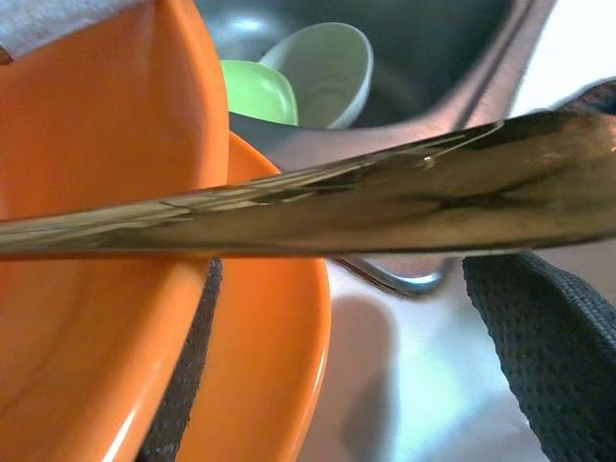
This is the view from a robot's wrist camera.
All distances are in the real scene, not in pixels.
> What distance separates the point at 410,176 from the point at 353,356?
7cm
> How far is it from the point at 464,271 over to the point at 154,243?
7cm
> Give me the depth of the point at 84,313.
8cm
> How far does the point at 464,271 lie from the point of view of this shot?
10cm
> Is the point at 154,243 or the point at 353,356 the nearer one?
the point at 154,243
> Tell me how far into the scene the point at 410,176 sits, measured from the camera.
6cm
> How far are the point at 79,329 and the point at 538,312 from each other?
9cm
